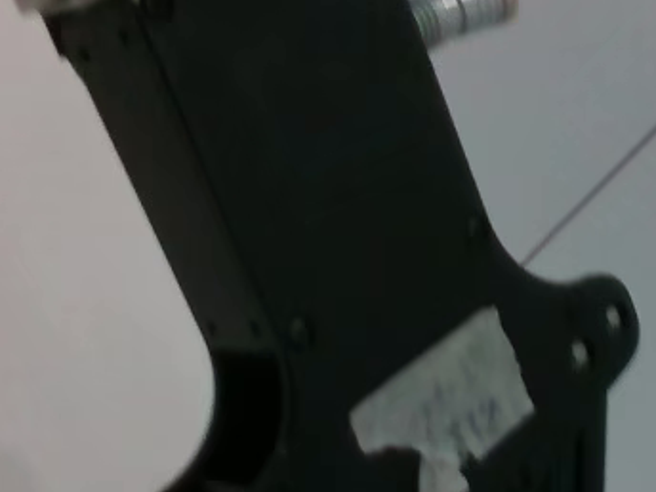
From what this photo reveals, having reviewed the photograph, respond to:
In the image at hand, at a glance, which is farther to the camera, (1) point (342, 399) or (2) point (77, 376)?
(2) point (77, 376)

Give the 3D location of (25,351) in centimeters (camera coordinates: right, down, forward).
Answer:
(-8.3, 3.0, 33.1)

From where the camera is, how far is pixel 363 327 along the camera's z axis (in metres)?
0.15

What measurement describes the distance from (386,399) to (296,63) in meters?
0.05

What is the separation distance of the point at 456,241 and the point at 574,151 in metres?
0.36

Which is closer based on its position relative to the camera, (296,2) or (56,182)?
(296,2)

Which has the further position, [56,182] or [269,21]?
[56,182]

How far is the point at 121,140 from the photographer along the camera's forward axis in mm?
155

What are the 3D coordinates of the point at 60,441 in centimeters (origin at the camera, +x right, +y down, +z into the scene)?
(-7.1, 5.2, 31.3)

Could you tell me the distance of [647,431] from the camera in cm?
45.8

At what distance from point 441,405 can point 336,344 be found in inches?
0.80

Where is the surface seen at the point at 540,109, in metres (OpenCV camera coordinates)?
(0.097, -0.063, 0.528)

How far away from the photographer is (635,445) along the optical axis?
0.46 metres

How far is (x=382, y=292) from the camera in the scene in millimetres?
157

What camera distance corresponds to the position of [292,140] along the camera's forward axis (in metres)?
0.15

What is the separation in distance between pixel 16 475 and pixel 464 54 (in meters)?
0.34

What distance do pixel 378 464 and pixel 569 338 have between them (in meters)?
0.04

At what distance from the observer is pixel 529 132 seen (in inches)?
20.85

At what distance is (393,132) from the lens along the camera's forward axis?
156mm

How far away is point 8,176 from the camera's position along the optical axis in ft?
1.27
